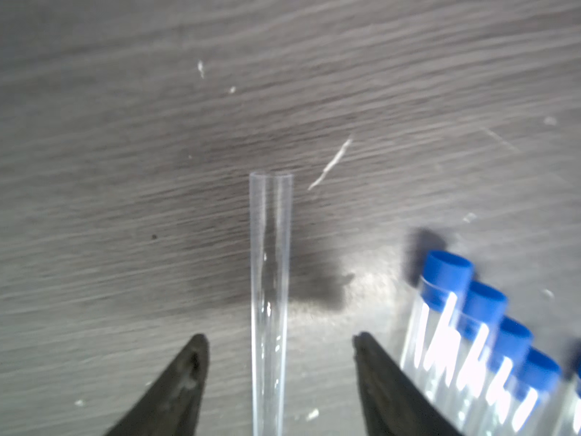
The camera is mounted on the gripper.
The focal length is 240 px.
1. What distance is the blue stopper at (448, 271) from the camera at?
9.1 cm.
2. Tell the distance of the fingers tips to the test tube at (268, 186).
6.0 cm.
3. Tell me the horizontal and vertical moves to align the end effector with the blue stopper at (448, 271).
Right 6.5 cm, up 2.9 cm.
